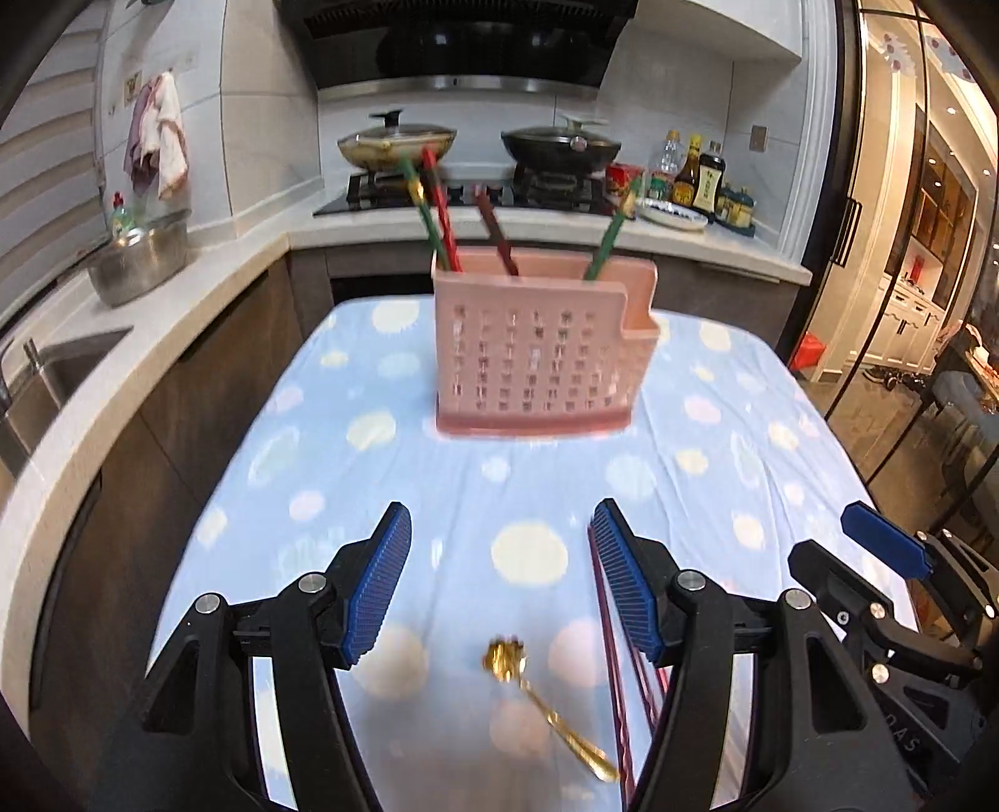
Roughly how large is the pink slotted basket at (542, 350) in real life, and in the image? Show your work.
Real span ~ 15.9 cm
Edge pixels: (545, 250), (545, 435)
Span in pixels = 435 - 250 = 185 px
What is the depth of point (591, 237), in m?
0.724
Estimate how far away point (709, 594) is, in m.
0.068
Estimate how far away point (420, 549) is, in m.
0.249
